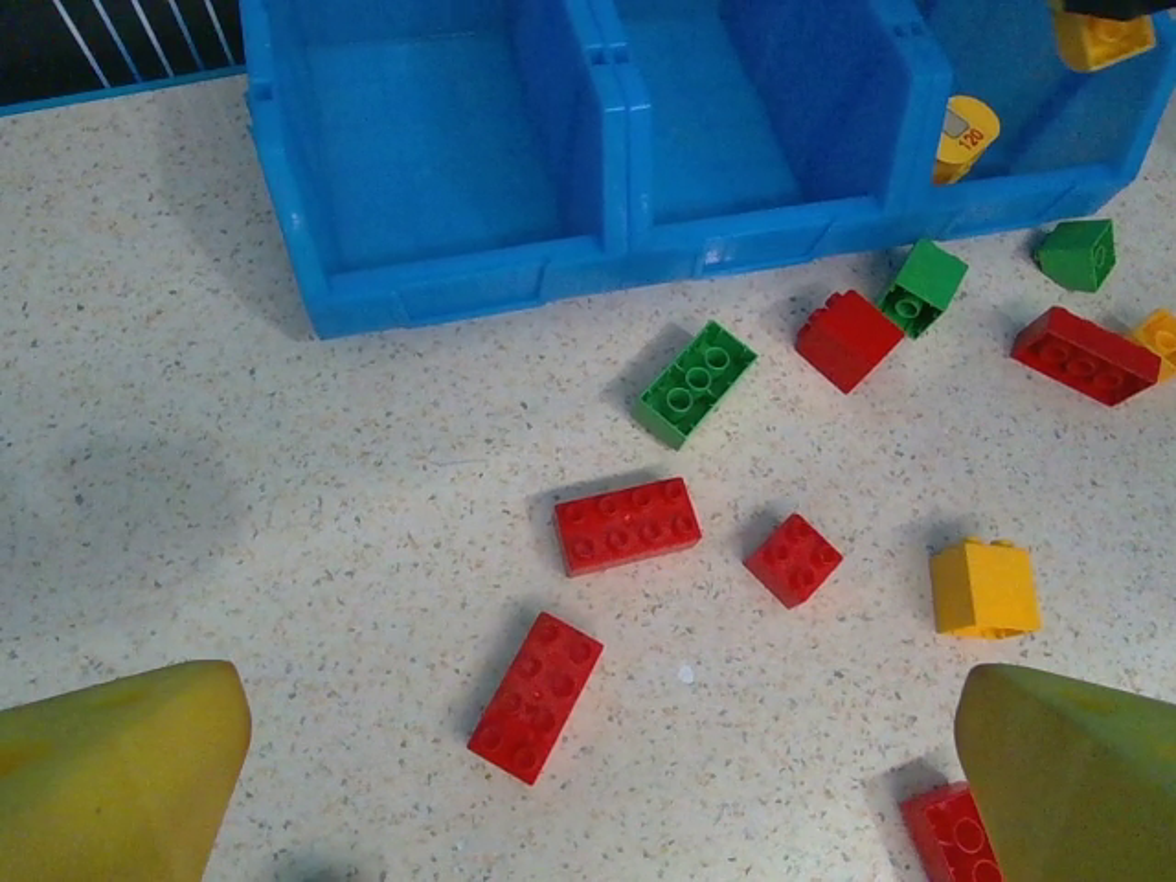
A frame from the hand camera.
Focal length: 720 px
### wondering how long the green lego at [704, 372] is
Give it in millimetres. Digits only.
68

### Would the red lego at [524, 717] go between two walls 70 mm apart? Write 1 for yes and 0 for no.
1

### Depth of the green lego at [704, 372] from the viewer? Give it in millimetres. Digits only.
362

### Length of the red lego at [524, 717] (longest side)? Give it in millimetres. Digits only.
63

